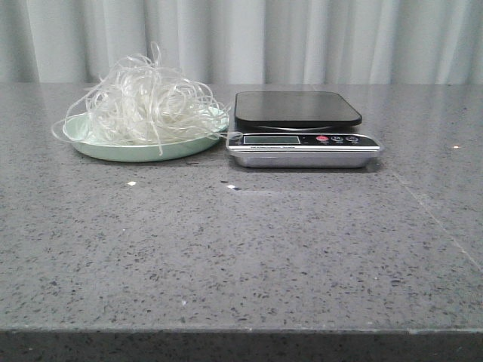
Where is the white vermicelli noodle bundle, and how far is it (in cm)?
(175, 105), 34.9 cm
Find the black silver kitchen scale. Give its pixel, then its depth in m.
(309, 129), 0.385 m
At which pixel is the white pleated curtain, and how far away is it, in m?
(244, 45), 0.743 m
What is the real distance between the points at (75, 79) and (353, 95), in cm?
60.1
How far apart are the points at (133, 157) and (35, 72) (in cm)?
65.8
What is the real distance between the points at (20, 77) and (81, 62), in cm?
14.6
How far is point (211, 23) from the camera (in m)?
0.79
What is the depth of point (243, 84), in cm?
77.1
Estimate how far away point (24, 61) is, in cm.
81.7
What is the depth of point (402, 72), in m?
0.82
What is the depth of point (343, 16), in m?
0.77
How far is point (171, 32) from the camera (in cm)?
78.0
